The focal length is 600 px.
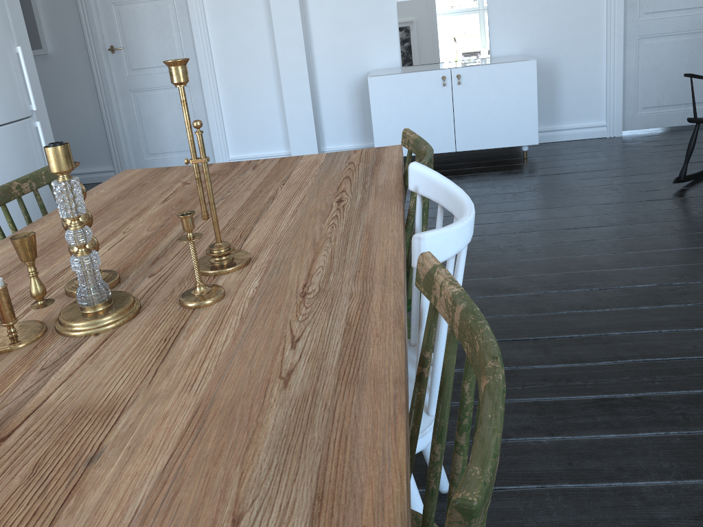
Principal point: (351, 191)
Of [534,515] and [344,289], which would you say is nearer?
[344,289]

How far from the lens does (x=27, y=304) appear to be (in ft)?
3.71

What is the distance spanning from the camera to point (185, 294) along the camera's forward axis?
3.49 feet

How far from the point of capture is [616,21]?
466 centimetres

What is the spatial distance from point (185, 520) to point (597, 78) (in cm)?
489

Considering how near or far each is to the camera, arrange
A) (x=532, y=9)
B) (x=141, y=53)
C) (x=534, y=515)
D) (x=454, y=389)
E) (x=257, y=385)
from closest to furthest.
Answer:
(x=257, y=385) → (x=534, y=515) → (x=454, y=389) → (x=532, y=9) → (x=141, y=53)

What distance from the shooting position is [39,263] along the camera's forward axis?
134 centimetres

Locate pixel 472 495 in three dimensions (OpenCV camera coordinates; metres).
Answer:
(0.09, 0.22, 0.43)

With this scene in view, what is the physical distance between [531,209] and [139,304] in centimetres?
277

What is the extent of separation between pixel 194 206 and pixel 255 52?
11.6 ft

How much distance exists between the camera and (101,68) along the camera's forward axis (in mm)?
5075

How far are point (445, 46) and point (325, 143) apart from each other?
4.15ft

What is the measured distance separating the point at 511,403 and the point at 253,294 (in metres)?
1.09

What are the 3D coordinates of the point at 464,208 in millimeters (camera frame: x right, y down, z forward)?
(202, 31, 1084)

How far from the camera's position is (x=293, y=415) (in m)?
0.72

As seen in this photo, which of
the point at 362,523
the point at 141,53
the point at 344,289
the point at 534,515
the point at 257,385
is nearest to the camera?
the point at 362,523

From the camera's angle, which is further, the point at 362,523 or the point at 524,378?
the point at 524,378

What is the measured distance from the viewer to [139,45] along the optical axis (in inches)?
200

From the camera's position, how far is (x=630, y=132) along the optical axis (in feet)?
16.4

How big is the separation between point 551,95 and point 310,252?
4131mm

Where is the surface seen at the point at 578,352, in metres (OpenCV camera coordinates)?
(0.76, 0.54, 2.04)

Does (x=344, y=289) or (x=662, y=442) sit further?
(x=662, y=442)

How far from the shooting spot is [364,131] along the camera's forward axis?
508 centimetres
